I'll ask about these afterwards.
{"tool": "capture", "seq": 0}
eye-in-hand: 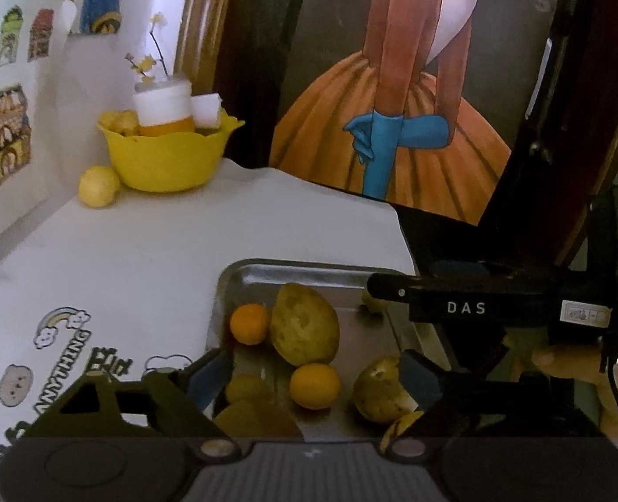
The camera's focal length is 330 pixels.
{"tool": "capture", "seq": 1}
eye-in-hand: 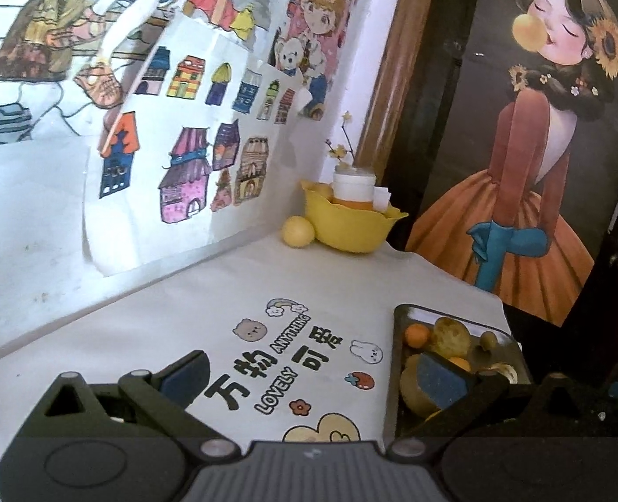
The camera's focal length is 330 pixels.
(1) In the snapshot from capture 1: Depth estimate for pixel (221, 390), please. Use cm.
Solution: 24.8
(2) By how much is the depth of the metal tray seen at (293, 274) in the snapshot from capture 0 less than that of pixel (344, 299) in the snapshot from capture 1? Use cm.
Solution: 13.5
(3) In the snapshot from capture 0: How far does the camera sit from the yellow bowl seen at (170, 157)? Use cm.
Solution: 37.3
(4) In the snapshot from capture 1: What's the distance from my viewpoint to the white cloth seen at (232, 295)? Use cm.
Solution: 39.3
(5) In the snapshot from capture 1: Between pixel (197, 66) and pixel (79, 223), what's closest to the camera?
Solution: pixel (79, 223)
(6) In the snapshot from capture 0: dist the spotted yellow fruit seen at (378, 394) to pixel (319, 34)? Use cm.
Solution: 70.9
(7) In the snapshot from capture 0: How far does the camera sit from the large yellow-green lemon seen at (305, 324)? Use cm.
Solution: 22.0
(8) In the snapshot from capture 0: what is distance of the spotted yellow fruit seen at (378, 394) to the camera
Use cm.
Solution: 19.2
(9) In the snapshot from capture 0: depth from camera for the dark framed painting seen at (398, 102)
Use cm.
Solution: 68.1
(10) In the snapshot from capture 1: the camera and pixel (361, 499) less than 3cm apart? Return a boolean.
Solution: False
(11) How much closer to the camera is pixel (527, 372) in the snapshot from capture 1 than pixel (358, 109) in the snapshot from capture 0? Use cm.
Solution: 35.6
